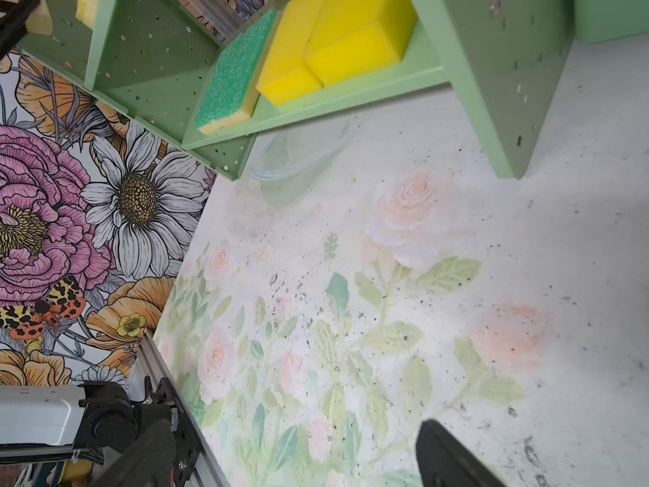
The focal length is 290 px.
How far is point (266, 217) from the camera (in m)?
0.488
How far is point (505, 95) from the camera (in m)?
0.181
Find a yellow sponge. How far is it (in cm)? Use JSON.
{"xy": [361, 34], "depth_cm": 17.4}
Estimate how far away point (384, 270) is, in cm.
29.4
